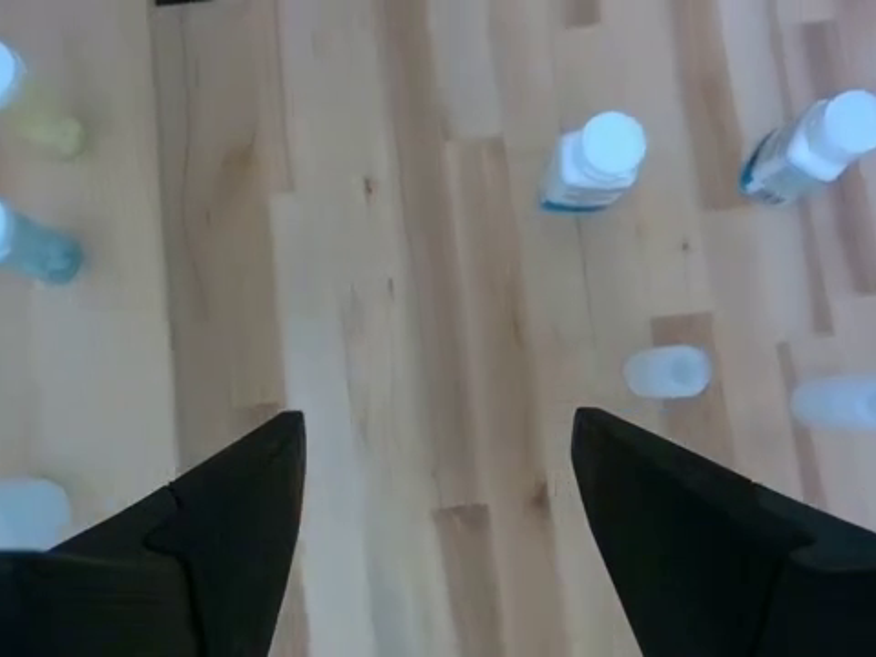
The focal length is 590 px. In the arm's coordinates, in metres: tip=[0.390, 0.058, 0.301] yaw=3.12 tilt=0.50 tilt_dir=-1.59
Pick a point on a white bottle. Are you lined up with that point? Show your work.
White bottle: at (807, 152)
Going straight down, the gripper lands at: (401, 429)
Error right in the image ~ 0.258 m
Error up in the image ~ 0.173 m
Image right, in the arm's axes = (cos(yaw), sin(yaw)) = (cos(3.12), sin(3.12)) = (-1.000, 0.022)
Image up, in the arm's axes = (-sin(yaw), cos(yaw)) = (-0.022, -1.000)
Move = error right * image right + error up * image up = 0.258 * (-1.000, 0.022) + 0.173 * (-0.022, -1.000) = (-0.262, -0.167) m
Goal = tip + move = (0.390, 0.058) + (-0.262, -0.167) = (0.128, -0.109) m
Distance to move = sqrt((-0.262)**2 + (-0.167)**2) = 0.311 m
Lined up (within 0.02 m)? 0.311 >= 0.02, so no
